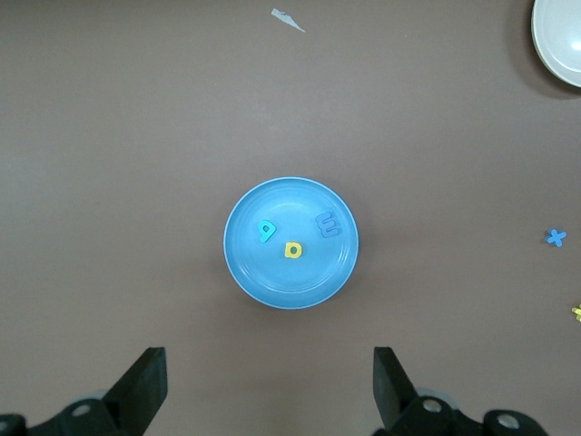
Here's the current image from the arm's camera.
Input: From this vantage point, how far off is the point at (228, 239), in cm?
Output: 52
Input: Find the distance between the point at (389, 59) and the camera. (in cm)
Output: 51
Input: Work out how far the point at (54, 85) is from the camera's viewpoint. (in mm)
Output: 507
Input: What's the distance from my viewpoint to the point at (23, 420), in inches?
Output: 4
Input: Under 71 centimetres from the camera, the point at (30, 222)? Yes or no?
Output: Yes.
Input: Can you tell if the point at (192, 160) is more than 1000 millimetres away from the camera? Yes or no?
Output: No.
